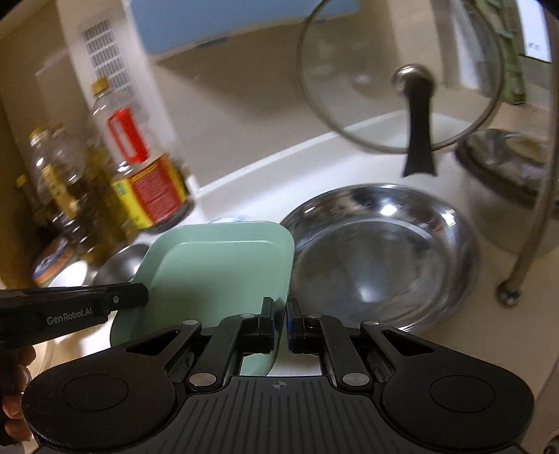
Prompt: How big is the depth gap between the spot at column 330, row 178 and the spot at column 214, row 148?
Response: 2in

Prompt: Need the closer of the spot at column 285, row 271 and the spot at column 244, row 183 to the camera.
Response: The spot at column 285, row 271

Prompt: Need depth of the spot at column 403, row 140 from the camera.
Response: 18in

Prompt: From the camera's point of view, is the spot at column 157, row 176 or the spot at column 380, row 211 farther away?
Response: The spot at column 157, row 176

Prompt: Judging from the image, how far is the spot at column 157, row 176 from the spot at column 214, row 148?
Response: 4in

